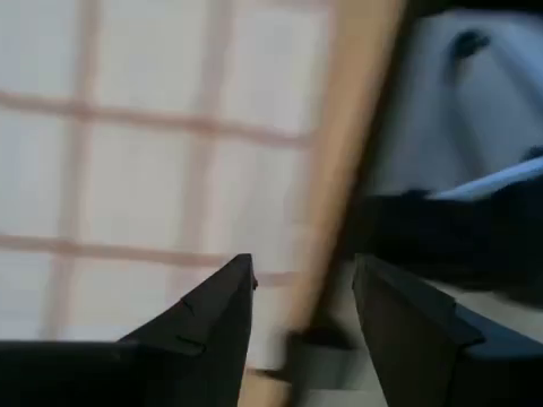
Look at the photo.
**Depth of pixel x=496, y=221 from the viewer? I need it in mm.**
207 mm

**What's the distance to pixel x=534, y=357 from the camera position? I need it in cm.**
4.2 cm

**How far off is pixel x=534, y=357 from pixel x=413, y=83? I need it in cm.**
17.3 cm

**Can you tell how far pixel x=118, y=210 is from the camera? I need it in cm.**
17.4 cm

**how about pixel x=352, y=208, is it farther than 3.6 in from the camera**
Yes

